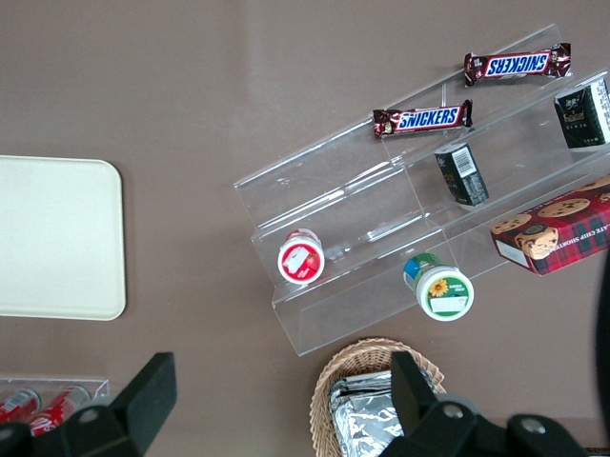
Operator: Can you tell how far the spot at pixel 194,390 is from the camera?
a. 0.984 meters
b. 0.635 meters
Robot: b
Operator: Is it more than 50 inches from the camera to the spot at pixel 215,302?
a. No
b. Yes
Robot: a
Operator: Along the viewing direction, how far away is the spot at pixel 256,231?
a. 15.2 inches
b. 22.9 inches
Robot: b
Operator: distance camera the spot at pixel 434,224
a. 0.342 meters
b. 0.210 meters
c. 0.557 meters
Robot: c
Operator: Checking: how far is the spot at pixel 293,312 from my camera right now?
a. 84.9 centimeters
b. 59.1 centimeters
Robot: b
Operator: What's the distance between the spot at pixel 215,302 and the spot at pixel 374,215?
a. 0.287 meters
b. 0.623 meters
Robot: a
